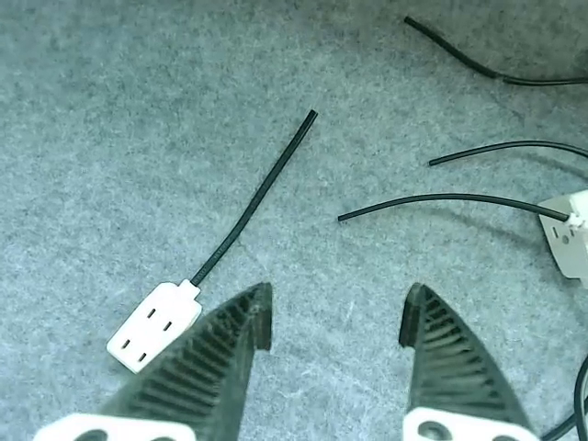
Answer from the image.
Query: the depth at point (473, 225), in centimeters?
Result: It's 26.4 centimeters away.
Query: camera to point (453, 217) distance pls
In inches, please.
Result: I'd say 10.4 inches.
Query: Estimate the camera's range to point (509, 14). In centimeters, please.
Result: About 28.5 centimeters from the camera.
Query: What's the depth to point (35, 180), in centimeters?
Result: 26.5 centimeters from the camera.
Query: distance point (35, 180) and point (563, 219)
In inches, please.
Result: It's about 12.5 inches.
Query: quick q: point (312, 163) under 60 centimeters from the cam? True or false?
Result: True.
